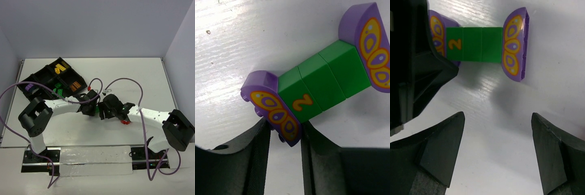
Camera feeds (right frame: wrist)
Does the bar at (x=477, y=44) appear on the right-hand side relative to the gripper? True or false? false
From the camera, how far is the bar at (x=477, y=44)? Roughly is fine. It's about 149 mm away.
